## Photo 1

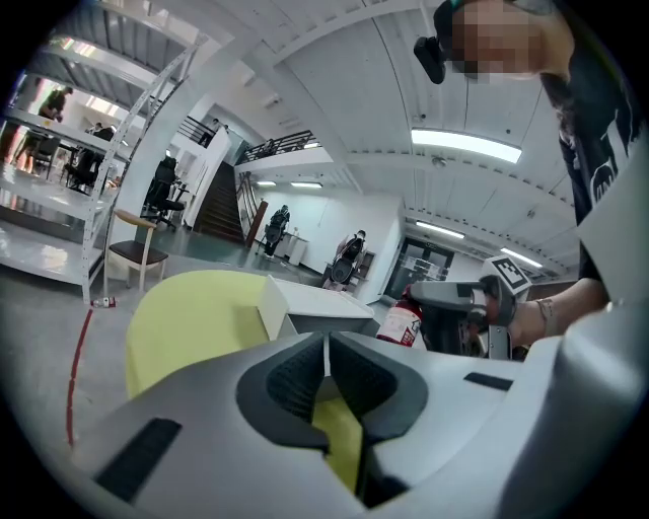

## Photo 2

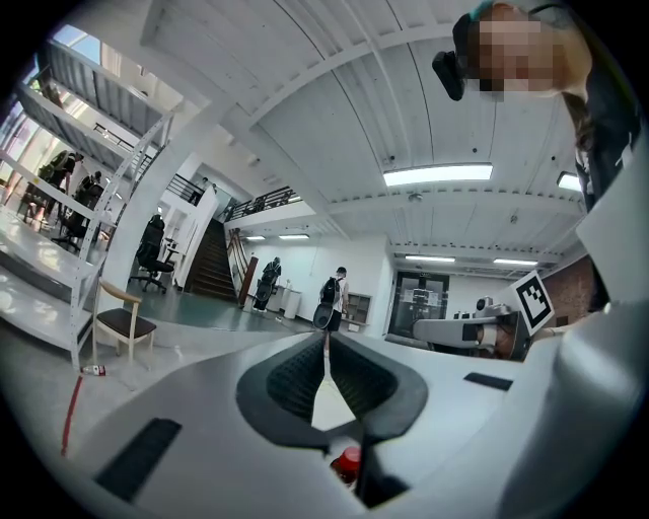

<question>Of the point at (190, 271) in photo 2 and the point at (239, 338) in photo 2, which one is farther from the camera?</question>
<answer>Between the point at (190, 271) in photo 2 and the point at (239, 338) in photo 2, the one that lies farther from the camera is the point at (190, 271) in photo 2.</answer>
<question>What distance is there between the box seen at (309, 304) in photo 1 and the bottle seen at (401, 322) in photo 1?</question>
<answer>The box seen at (309, 304) in photo 1 and the bottle seen at (401, 322) in photo 1 are 0.16 metres apart.</answer>
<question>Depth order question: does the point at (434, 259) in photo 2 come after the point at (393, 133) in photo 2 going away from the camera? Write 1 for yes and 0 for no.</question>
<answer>1</answer>
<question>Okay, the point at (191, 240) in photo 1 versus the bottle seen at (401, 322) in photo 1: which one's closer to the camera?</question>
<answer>Measured from the camera, the closer of the point at (191, 240) in photo 1 and the bottle seen at (401, 322) in photo 1 is the bottle seen at (401, 322) in photo 1.</answer>
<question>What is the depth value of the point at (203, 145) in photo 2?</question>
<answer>From the look of it, the point at (203, 145) in photo 2 is 4.53 metres from the camera.</answer>
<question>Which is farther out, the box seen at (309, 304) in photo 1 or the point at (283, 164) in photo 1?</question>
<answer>Between the point at (283, 164) in photo 1 and the box seen at (309, 304) in photo 1, the one that lies farther from the camera is the point at (283, 164) in photo 1.</answer>
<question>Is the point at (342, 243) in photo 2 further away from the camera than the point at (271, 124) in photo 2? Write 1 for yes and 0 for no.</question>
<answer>1</answer>
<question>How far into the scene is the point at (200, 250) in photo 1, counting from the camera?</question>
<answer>The point at (200, 250) in photo 1 sits 1.73 metres from the camera.</answer>
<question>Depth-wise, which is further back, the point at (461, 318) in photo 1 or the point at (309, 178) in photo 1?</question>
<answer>Of the point at (461, 318) in photo 1 and the point at (309, 178) in photo 1, the more distant from the viewpoint is the point at (309, 178) in photo 1.</answer>
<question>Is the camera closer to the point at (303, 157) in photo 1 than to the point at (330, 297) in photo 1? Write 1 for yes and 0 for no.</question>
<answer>0</answer>
